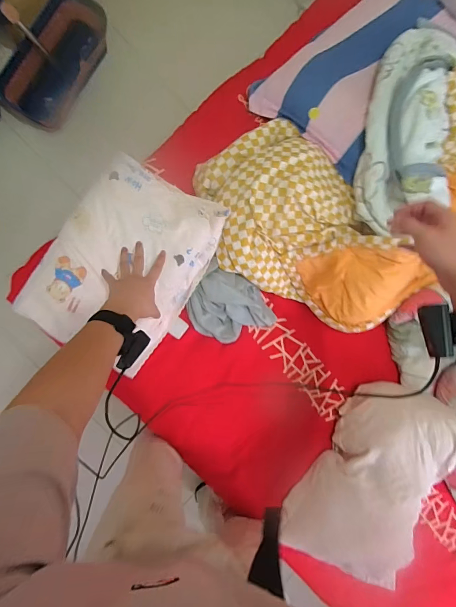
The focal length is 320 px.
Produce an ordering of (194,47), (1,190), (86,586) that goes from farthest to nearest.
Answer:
(194,47), (1,190), (86,586)

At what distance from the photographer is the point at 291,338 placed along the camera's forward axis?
3.215 ft

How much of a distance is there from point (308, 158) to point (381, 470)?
2.744 ft

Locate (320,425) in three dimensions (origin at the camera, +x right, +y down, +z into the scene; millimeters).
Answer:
(282, 373, 988)

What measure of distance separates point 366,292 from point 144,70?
1.554 m

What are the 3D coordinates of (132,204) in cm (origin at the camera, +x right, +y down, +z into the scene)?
(-23.4, -24.4, 79.3)

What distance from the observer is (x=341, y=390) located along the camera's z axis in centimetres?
102.2

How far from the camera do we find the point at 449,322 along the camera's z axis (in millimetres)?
406

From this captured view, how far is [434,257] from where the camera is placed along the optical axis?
0.432m

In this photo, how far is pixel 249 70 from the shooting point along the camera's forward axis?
100.7cm

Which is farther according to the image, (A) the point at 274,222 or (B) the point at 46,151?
(B) the point at 46,151

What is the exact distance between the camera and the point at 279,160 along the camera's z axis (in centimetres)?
81.9

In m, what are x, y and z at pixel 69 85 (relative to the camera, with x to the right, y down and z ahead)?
(-0.694, -0.954, 1.412)

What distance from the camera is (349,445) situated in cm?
91.2

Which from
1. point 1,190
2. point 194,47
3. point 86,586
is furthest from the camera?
point 194,47

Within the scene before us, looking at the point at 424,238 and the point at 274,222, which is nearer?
the point at 424,238

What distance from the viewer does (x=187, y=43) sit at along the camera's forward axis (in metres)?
1.630

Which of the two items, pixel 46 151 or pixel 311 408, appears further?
pixel 46 151

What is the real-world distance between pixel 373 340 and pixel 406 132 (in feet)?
1.991

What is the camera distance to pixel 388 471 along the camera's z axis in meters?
0.850

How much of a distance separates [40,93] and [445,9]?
1488 mm

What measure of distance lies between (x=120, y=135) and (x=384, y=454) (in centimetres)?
177.6

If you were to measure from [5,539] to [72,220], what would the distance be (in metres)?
0.710
